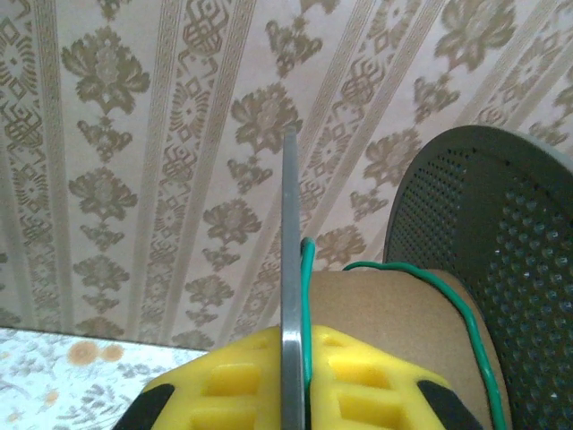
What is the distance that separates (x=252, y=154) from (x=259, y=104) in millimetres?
53

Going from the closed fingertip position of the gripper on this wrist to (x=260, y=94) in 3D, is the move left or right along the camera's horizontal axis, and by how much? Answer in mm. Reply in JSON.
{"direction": "left", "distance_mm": 28}

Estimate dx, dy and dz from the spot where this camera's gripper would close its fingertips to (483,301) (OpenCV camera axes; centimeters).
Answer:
(6.2, -0.6, 2.0)

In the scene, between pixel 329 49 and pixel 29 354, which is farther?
pixel 29 354

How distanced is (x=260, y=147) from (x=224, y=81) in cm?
7.2

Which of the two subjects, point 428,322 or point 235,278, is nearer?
point 428,322

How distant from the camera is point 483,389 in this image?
0.327 feet

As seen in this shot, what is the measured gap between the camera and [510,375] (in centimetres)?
9.9

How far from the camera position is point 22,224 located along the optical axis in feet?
1.28

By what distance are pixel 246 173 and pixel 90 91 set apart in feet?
0.52

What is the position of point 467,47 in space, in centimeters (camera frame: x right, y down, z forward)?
(15.4, -14.5, 29.9)

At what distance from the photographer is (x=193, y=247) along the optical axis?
1.425 ft

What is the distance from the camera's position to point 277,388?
0.207 feet

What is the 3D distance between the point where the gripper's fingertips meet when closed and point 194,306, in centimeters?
45.3

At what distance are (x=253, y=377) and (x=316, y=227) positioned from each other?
0.36 meters

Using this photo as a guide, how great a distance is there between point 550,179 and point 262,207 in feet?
1.08

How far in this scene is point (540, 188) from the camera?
89 mm

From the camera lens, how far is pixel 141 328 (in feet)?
1.76

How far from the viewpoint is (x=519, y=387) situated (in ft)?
0.32

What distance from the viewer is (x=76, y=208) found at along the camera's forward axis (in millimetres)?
382

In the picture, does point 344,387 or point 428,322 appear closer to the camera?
point 344,387

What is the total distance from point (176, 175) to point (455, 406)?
0.35 metres

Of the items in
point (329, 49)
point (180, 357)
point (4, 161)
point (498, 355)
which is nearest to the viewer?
point (498, 355)

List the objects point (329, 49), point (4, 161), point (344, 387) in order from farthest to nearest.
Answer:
1. point (4, 161)
2. point (329, 49)
3. point (344, 387)

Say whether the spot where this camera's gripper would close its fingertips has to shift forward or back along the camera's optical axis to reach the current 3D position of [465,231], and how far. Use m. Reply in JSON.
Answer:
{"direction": "forward", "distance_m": 0.028}

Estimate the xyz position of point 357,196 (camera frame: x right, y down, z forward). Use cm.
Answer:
(7.8, -2.2, 39.9)

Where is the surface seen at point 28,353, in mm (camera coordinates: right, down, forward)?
(-376, 198, 496)
